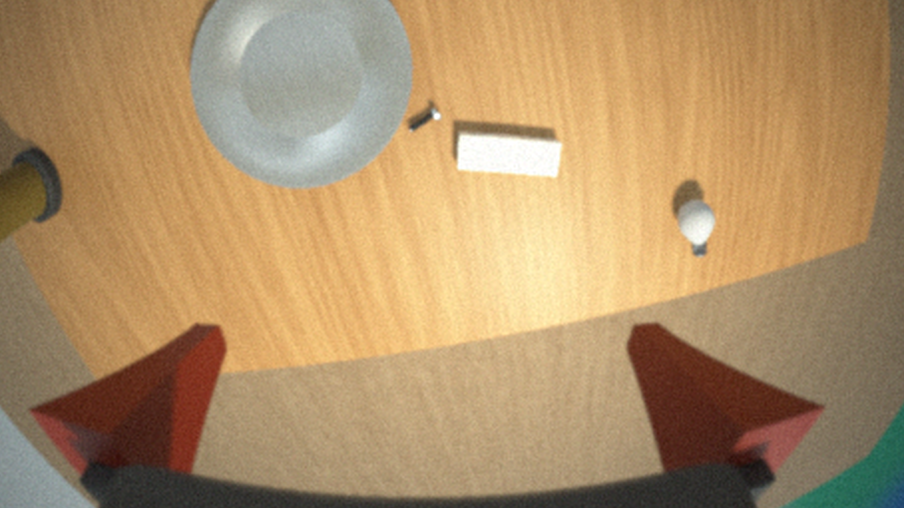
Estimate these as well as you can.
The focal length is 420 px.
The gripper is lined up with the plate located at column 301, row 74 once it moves 10.0 centimetres left and 4.4 centimetres up.
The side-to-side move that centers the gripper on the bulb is 24.4 centimetres right.
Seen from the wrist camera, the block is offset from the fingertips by 6.5 centimetres right.
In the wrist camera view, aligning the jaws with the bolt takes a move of 0.1 centimetres left and 0.3 centimetres up.
